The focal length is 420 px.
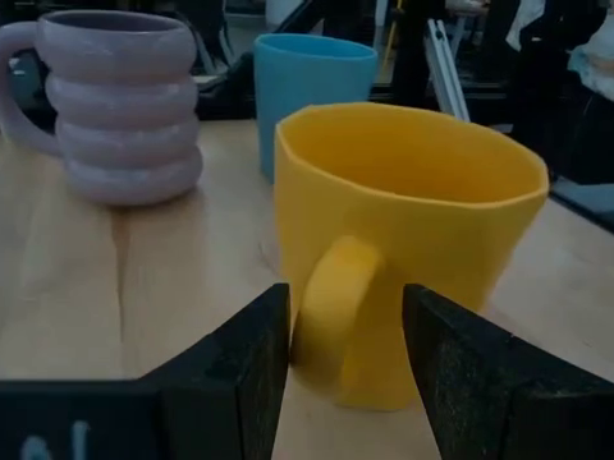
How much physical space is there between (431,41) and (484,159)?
35.2 centimetres

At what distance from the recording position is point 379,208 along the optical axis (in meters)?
0.109

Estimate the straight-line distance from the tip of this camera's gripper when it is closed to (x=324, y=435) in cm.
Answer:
7.0

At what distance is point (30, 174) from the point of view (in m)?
0.299

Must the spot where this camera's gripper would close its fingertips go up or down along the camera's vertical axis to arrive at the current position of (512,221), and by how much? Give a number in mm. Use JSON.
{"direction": "up", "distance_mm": 22}

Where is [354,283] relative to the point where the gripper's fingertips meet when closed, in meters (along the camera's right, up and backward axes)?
(-0.001, 0.007, 0.006)

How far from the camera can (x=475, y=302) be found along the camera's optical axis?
131 millimetres

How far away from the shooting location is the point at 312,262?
0.424 ft

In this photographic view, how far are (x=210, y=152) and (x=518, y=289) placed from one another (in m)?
0.261

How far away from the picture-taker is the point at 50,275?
0.692ft

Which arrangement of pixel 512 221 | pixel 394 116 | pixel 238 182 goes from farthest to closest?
pixel 238 182 > pixel 394 116 > pixel 512 221

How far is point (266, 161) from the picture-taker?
321 mm

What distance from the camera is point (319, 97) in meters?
0.276

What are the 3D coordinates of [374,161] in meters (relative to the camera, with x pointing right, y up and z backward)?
(0.029, 0.030, -0.181)

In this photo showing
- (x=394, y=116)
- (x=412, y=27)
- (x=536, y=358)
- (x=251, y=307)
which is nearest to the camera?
(x=536, y=358)

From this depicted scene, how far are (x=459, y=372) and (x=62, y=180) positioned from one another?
0.997 feet

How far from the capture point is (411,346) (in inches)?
3.85

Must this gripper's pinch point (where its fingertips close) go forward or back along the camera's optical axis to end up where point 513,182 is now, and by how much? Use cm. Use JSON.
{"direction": "forward", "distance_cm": 3.6}

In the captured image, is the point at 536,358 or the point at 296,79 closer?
the point at 536,358

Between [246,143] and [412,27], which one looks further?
[412,27]

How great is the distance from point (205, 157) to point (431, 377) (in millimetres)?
302

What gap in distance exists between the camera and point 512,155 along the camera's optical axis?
5.82 inches

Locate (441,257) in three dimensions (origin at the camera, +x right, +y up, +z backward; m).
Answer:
(0.038, -0.008, -0.115)

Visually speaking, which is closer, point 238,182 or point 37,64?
point 238,182

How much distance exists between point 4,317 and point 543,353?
21.0cm

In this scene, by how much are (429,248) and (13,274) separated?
20.6 cm

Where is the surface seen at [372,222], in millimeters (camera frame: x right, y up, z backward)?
(18, 2, -111)
